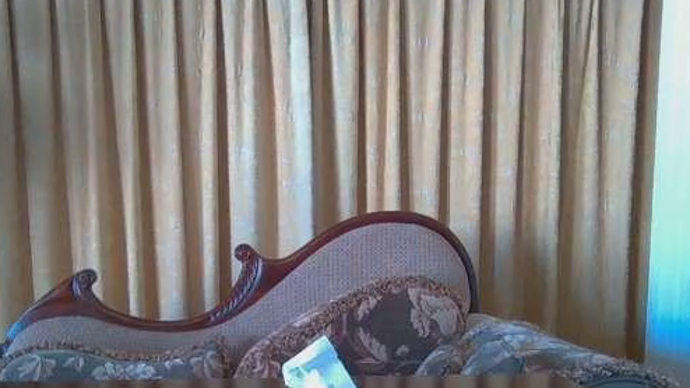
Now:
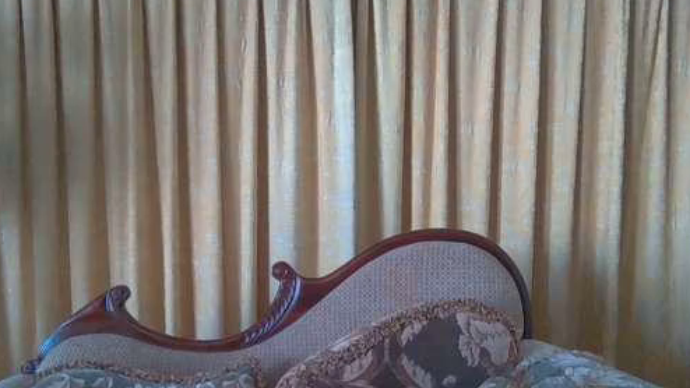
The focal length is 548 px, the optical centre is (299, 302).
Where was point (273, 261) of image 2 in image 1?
[235, 244]
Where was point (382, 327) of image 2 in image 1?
[339, 303]
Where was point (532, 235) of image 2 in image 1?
[479, 217]
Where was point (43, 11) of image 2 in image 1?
out of view
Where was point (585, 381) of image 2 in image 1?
[522, 345]
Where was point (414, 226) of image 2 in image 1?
[368, 209]
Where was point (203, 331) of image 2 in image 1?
[167, 312]
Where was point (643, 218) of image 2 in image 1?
[578, 201]
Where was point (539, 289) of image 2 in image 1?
[486, 268]
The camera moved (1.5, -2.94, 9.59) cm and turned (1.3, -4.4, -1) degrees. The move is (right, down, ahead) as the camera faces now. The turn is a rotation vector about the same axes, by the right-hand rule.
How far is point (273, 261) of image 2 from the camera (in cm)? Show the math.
Same point in image 1: (235, 244)
Lens distortion: small
Without the rotation = (235, 244) rotated by (-1.3, 4.4, 1) degrees = (278, 256)
Shift in x = 278 − 273 = 5 px, too small to triangulate
Depth by eye ≈ 233.6 cm
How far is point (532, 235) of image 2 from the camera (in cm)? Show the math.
Same point in image 1: (479, 217)
Lens distortion: small
Without the rotation = (479, 217) rotated by (-1.3, 4.4, 1) degrees = (528, 231)
Shift in x = 528 − 532 = -4 px, too small to triangulate
Depth by eye ≈ 228.9 cm
